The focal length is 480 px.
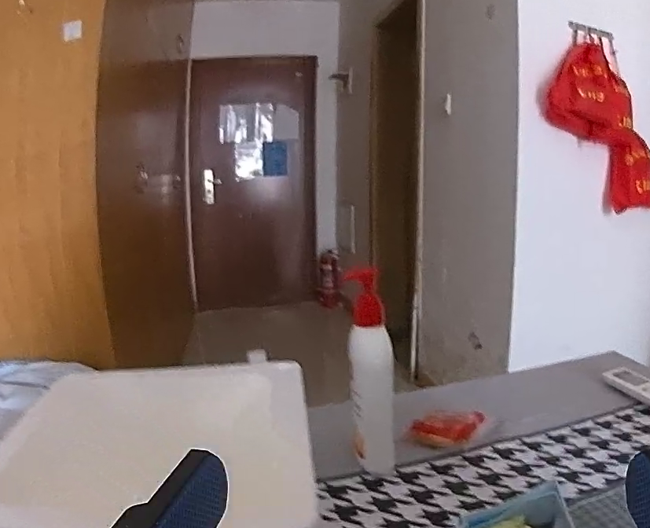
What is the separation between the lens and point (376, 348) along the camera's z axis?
42.8 cm

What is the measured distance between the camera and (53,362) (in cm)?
131.4

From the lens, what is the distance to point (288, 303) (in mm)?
4076

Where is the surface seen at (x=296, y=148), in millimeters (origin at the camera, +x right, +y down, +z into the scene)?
(-252, -945, 3896)

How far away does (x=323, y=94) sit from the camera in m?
3.853

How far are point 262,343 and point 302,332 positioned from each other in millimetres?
320

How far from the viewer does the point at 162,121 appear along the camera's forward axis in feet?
8.273

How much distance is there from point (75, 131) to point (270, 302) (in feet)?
9.498

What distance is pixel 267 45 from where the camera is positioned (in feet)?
12.159

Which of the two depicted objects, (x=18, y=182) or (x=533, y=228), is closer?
(x=18, y=182)

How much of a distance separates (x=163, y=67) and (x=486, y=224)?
193.9 centimetres

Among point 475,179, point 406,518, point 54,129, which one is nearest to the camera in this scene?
point 406,518

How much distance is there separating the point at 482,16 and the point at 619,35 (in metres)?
0.513

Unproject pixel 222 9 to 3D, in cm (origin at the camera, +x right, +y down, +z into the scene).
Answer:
(-93.5, -210.0, 358.2)

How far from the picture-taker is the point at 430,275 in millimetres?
2165

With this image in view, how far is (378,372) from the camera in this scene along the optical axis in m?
0.426

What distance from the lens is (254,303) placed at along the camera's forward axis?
158.48 inches

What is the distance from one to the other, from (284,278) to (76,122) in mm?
2870

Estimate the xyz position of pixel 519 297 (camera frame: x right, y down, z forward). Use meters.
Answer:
(0.633, 0.105, 1.485)

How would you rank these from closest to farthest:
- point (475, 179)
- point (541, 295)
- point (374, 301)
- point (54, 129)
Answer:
point (374, 301)
point (54, 129)
point (541, 295)
point (475, 179)

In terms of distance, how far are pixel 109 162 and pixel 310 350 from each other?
1.861 m

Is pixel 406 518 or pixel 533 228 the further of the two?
pixel 533 228

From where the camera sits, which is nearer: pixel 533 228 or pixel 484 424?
pixel 484 424
